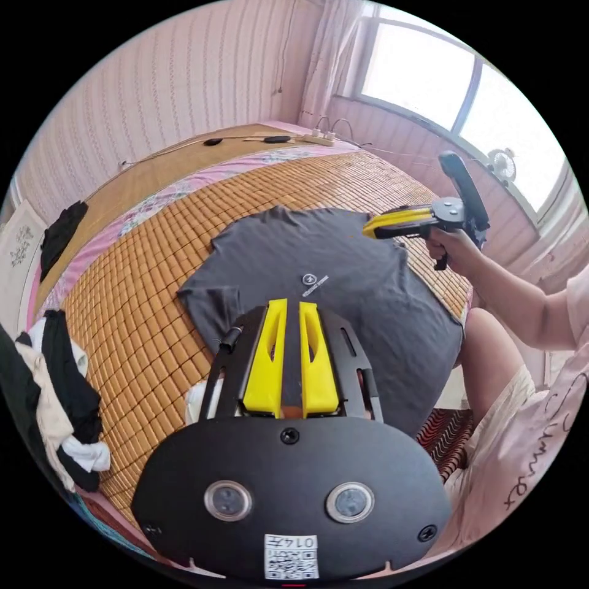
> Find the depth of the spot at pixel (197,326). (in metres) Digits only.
0.285
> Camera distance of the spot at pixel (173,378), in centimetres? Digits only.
23.6
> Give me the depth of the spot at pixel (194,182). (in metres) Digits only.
0.506
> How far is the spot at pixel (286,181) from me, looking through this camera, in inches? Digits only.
20.9
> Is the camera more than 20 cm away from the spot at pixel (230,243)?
yep
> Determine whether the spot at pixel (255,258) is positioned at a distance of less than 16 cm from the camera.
nope
